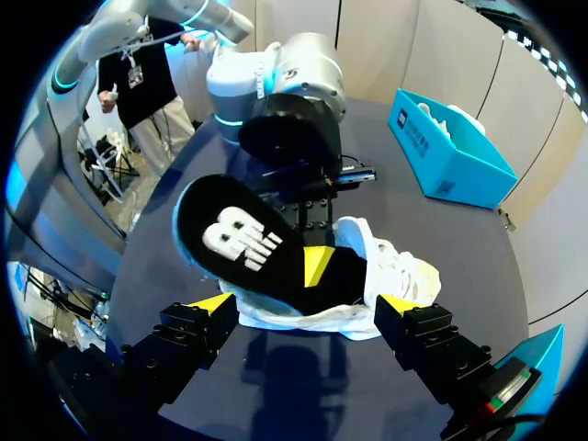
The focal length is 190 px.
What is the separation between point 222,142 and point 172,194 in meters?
0.202

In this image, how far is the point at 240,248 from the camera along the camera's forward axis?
104mm

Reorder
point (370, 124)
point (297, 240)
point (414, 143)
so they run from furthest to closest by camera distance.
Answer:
point (370, 124) → point (414, 143) → point (297, 240)

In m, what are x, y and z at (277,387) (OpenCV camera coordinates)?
(-0.039, 0.208, 0.184)

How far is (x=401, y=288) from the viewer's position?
0.597ft

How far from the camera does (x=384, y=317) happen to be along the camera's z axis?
0.319 feet

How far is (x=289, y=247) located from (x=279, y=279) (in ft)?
0.085

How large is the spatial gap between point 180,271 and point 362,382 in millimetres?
321

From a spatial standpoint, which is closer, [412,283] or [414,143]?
[412,283]

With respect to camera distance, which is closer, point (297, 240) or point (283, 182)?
point (297, 240)

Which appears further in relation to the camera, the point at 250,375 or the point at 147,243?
the point at 147,243

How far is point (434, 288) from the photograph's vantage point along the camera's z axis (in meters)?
0.207

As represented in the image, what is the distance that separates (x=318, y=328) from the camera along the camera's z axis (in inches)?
6.92

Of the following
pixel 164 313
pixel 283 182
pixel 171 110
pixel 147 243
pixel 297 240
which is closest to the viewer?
pixel 164 313

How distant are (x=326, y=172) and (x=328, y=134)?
3.5 centimetres

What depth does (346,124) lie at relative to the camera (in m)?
0.533

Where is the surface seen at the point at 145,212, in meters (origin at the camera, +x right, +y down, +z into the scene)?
(-0.362, -0.030, 0.321)

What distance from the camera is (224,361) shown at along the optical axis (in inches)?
7.73

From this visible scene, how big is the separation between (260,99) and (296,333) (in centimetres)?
26.3

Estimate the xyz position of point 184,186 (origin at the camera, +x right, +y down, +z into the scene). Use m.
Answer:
(-0.275, -0.090, 0.364)

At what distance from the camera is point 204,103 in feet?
5.243

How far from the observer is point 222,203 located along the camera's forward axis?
0.097 m

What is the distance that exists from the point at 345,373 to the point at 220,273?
0.731ft
